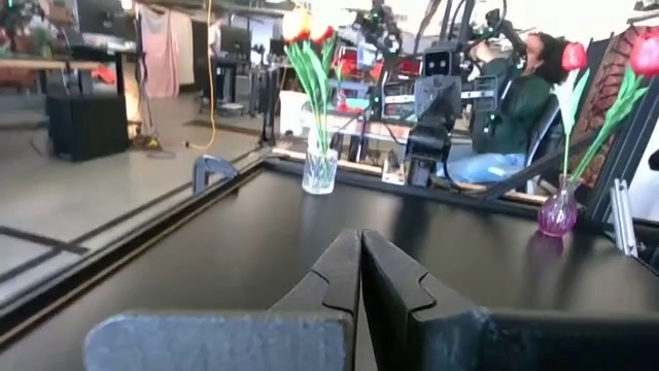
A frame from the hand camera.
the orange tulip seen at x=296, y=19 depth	0.549 m
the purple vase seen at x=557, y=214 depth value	0.597 m
